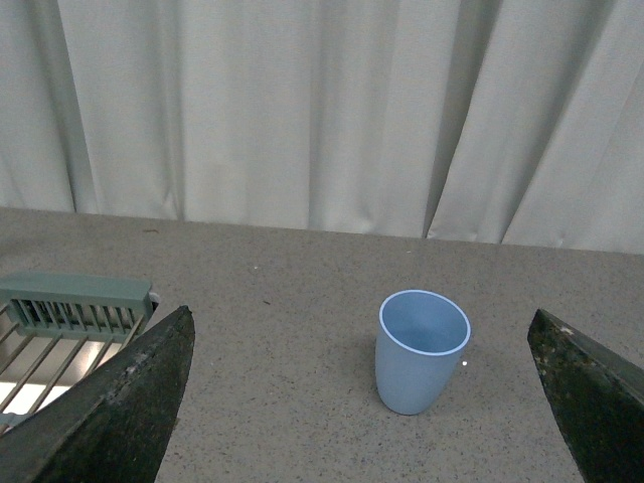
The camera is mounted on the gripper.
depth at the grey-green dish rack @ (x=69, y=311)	0.508 m
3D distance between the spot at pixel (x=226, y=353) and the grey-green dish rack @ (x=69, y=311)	0.230 m
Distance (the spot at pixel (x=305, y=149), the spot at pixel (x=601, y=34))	0.393 m
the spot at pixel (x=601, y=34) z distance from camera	0.481 m
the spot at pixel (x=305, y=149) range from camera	0.587 m
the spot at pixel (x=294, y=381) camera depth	0.415 m
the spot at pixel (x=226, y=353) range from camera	0.441 m
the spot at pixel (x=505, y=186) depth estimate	0.622 m
